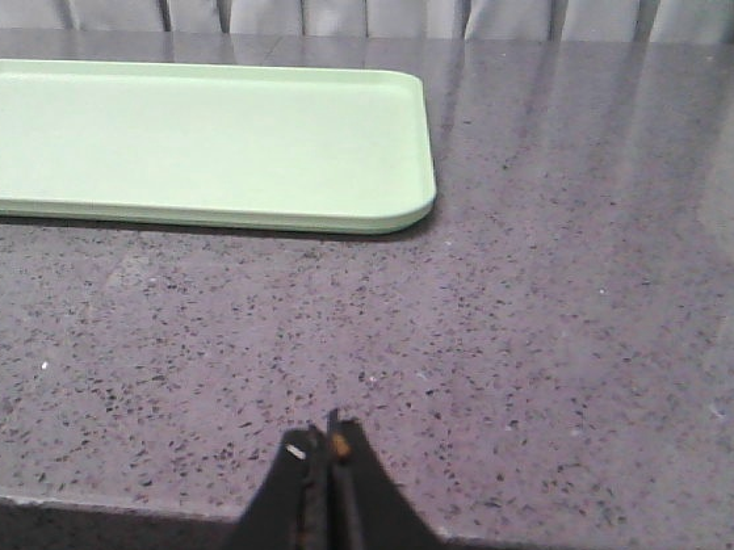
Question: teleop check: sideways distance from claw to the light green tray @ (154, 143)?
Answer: Left 10.4cm.

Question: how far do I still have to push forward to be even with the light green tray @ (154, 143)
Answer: Approx. 31.3cm.

